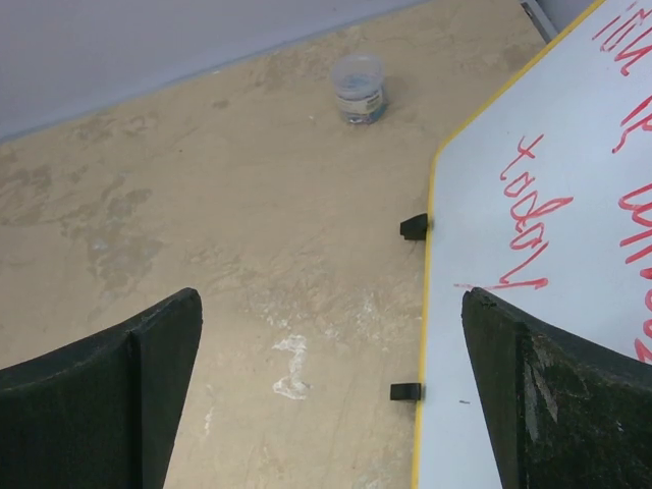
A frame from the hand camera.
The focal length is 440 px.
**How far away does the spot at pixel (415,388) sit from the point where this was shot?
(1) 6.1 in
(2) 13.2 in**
(2) 13.2 in

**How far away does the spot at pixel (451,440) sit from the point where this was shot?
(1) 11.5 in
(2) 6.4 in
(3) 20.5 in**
(1) 11.5 in

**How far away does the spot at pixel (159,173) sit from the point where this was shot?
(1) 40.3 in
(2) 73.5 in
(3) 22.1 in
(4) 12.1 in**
(3) 22.1 in

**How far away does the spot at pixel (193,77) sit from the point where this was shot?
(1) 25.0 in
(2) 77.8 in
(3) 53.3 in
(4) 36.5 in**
(1) 25.0 in

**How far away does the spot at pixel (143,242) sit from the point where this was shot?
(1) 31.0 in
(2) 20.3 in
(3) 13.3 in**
(2) 20.3 in

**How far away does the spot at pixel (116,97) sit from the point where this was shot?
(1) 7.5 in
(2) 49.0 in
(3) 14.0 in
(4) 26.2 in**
(4) 26.2 in

